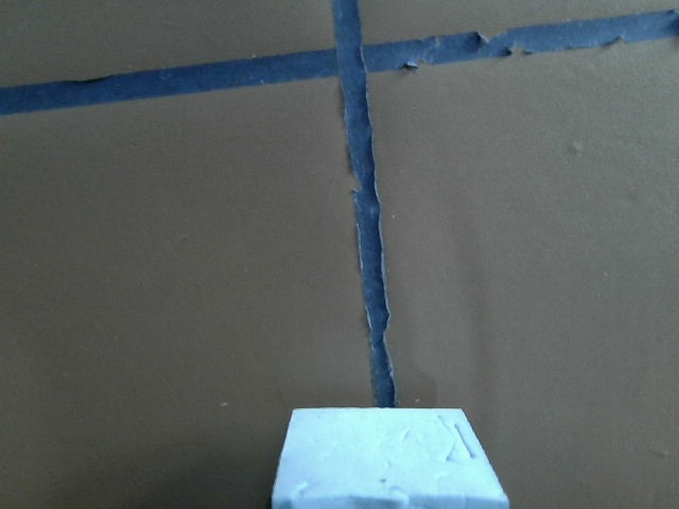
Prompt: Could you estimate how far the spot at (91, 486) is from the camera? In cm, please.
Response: 19.3 centimetres from the camera.

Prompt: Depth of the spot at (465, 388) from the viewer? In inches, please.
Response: It's roughly 7.5 inches from the lens.

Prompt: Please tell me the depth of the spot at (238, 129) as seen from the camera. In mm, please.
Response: Looks like 181 millimetres.

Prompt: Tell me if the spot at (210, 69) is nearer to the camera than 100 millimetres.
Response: no

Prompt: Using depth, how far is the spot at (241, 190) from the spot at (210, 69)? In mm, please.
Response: The distance is about 45 millimetres.

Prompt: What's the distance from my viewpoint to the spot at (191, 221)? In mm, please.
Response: The camera is 184 millimetres from the spot at (191, 221).

